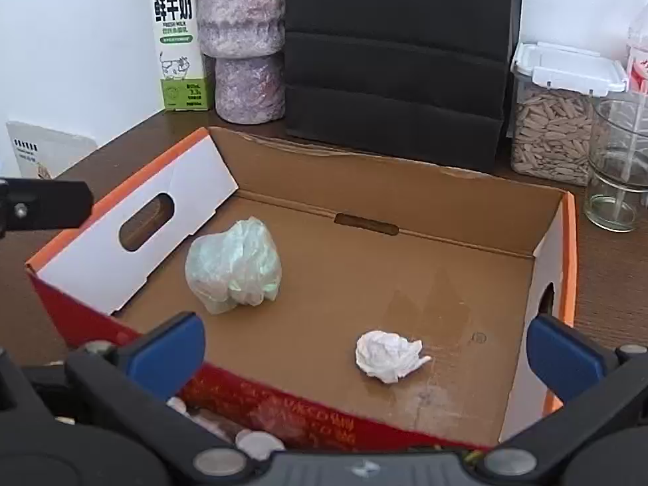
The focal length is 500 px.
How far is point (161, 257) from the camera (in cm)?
38.3
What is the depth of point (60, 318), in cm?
28.4
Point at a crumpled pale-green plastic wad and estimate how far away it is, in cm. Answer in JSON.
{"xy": [234, 262], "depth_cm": 32.0}
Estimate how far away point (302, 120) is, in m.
0.592
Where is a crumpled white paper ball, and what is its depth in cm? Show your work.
Pixel: (388, 356)
Endpoints: (355, 352), (425, 364)
Size in the image = √((425 - 355)² + (364 - 352)²) = 71 px
True size ≈ 4.6 cm
Distance = focal length × true size / size in the image = 500 × 4.6 / 71 = 32.4 cm
